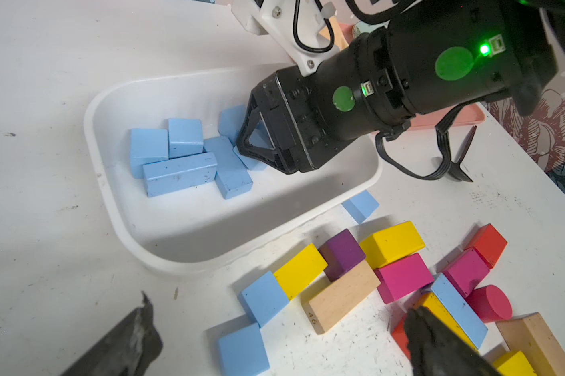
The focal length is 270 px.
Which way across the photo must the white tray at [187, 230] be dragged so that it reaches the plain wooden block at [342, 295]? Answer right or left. Right
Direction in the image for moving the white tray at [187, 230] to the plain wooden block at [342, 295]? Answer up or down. Down
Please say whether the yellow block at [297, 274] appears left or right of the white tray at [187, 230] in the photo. Right
